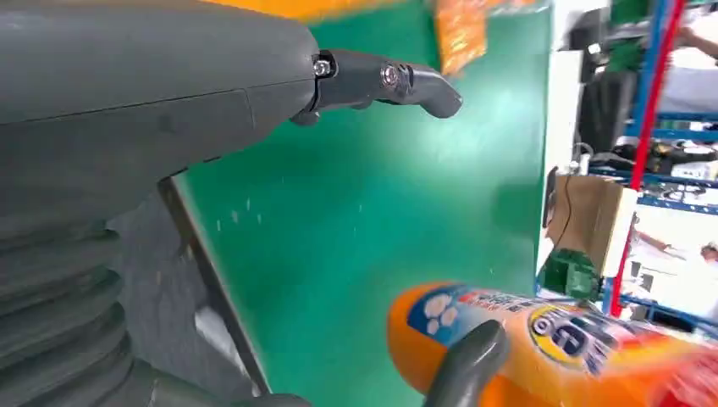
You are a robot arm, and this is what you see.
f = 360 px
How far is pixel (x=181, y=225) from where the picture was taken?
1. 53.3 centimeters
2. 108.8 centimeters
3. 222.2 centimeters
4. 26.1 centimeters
4. 26.1 centimeters
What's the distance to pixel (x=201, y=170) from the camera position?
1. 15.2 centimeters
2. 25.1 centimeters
2. 25.1 centimeters
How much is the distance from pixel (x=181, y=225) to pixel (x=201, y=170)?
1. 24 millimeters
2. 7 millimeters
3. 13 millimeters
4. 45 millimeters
4. 45 millimeters
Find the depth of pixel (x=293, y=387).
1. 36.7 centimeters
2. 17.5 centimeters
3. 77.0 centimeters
1. 36.7 centimeters
